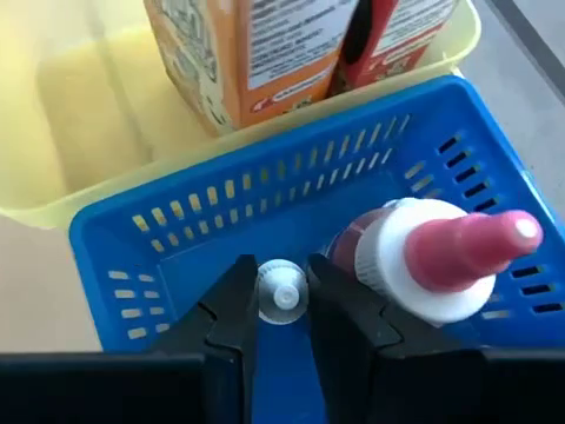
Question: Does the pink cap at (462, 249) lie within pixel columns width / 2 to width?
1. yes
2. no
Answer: 1. yes

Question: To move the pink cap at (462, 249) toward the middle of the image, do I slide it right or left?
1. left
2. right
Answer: 1. left

